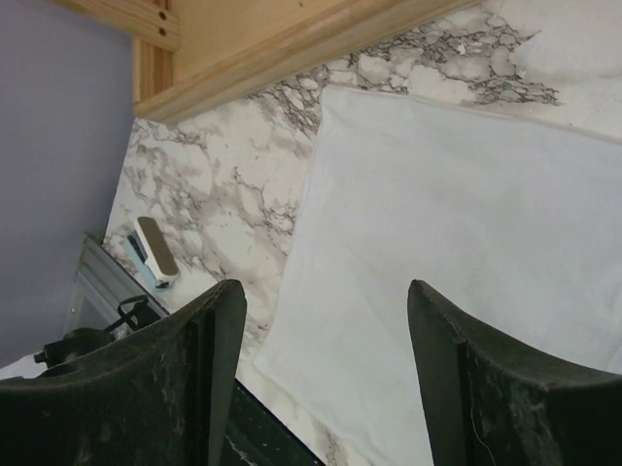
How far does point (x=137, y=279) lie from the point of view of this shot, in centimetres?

63.0 centimeters

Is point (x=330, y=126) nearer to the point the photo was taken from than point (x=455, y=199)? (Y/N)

N

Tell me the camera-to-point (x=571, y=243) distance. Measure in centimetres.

28.0 centimeters

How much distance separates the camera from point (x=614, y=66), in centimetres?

26.8 centimeters

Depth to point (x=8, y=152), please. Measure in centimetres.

59.4 centimeters

